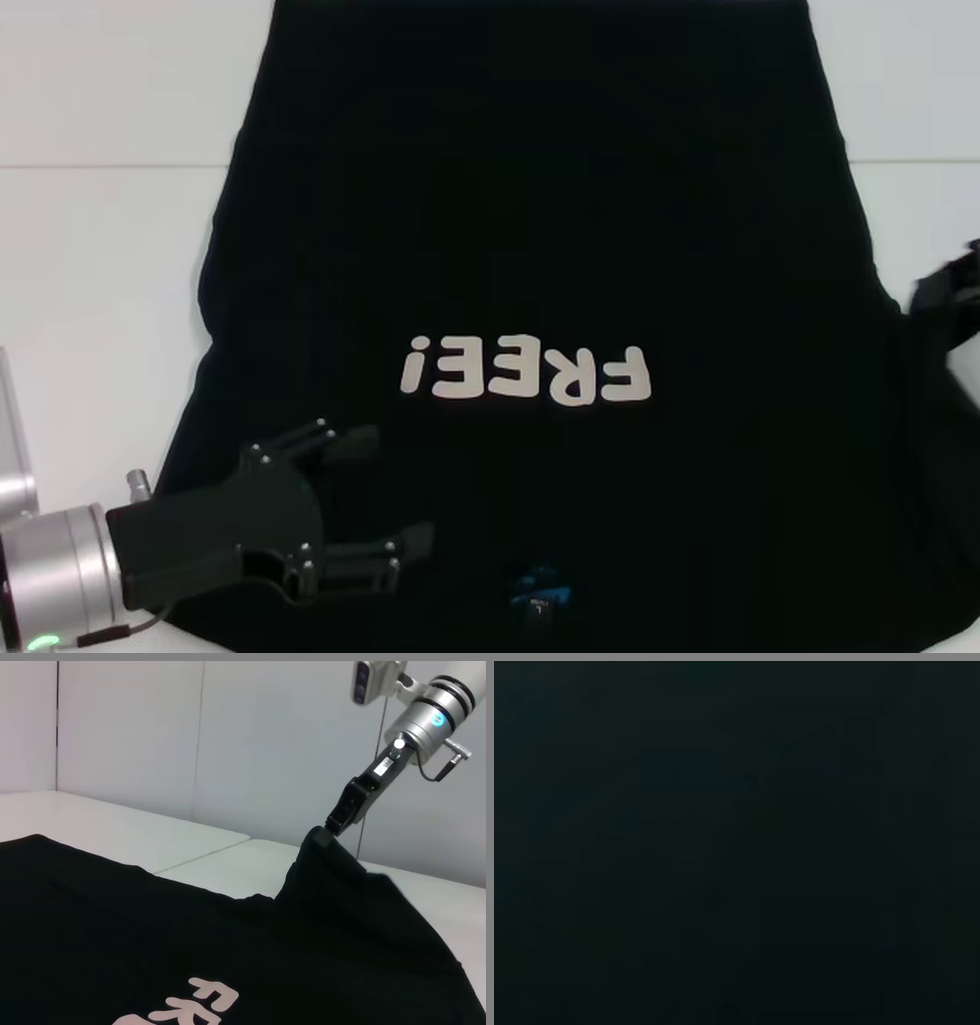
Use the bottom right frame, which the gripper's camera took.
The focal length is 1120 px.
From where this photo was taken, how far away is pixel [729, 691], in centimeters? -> Close to 44.4 centimeters.
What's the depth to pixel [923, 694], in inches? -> About 15.5 inches from the camera.
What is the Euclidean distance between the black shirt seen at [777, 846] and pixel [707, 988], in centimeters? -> My estimate is 5.6 centimeters.
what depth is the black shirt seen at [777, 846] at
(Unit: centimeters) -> Depth: 39.1 centimeters.
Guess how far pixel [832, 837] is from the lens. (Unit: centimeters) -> 38.1 centimeters, roughly.
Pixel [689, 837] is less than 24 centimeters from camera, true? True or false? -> false
